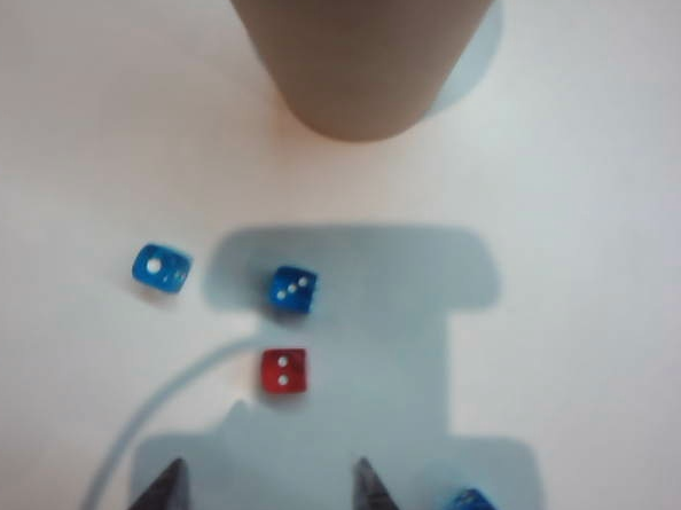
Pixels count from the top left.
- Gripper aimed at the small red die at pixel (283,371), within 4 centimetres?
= yes
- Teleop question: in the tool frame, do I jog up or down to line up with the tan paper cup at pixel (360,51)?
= up
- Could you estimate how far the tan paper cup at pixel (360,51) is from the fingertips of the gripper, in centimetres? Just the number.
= 8.0
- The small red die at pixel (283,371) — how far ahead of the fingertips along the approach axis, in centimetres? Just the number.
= 4.1
